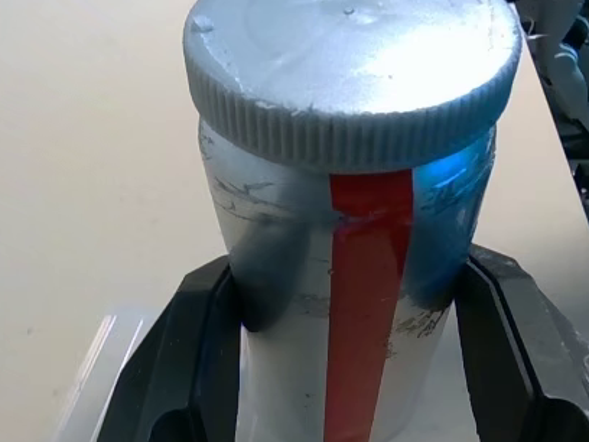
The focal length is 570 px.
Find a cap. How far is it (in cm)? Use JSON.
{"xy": [338, 61], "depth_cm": 8.1}
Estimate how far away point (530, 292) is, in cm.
9.7
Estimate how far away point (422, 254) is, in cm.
9.7
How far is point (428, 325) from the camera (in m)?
0.114
